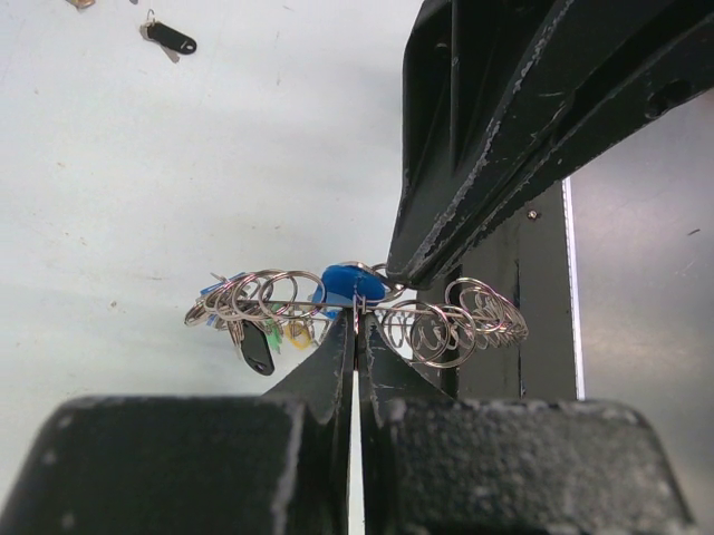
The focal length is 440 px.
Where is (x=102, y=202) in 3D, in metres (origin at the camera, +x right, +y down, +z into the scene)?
(-0.221, -0.059, 0.369)

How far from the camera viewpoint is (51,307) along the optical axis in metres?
0.33

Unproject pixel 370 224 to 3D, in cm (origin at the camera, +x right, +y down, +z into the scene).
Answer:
(1.0, -4.5, 42.2)

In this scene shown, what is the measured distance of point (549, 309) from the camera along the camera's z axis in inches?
16.91

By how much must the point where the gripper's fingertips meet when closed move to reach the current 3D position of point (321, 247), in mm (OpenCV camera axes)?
(-34, -39, 252)

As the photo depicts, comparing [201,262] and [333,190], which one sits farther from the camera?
[333,190]

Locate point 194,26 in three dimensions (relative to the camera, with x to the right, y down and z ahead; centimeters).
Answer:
(-17.4, -25.6, 45.1)

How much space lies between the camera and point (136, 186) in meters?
0.38

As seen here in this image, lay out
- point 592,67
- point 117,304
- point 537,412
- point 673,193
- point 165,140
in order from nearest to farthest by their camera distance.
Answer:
1. point 537,412
2. point 592,67
3. point 117,304
4. point 165,140
5. point 673,193

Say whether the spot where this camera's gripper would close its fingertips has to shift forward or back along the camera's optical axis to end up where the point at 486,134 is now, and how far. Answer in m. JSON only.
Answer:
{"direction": "back", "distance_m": 0.038}

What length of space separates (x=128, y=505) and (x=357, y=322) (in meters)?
0.11

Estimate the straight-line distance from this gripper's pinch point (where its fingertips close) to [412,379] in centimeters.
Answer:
6.1

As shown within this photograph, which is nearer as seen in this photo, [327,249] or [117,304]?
[117,304]

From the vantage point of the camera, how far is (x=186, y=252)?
37.1 cm

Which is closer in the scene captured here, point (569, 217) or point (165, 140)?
point (165, 140)

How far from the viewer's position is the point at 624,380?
16.68 inches

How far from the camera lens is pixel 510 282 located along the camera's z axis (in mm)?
430

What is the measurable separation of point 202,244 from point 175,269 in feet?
0.10

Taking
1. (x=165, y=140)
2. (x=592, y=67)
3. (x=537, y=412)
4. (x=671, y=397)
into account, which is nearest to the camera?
(x=537, y=412)

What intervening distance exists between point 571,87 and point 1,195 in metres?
0.43

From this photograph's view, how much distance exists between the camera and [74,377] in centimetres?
32.2

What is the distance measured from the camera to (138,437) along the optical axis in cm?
3.3

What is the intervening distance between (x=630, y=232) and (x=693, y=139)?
200 millimetres

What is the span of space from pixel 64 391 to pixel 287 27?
0.42m

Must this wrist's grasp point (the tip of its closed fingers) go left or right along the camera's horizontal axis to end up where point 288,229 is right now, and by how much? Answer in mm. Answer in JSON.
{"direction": "left", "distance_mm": 65}

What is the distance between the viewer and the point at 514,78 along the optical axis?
0.10m

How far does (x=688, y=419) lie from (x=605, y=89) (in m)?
0.46
